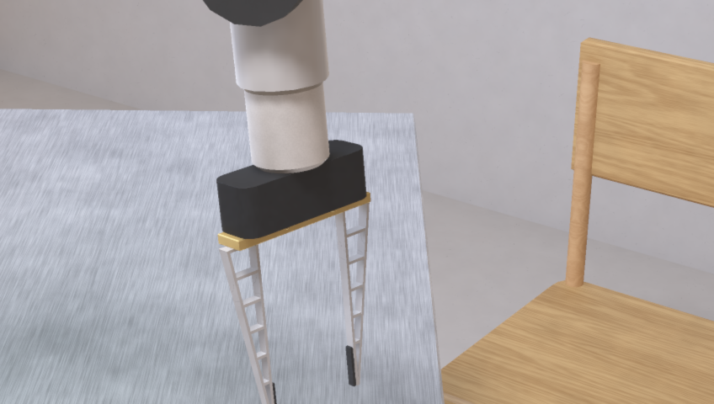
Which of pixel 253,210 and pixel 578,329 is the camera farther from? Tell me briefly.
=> That's pixel 578,329.
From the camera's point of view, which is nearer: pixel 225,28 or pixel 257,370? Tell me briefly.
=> Looks like pixel 257,370.
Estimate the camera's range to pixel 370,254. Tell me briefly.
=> Estimated at 1.27 m.
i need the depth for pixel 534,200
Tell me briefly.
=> About 3.59 m.
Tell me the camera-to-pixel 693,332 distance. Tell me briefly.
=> The camera is 2.16 m from pixel 693,332.
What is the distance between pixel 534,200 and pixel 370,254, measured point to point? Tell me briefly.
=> Somewhere around 2.36 m.
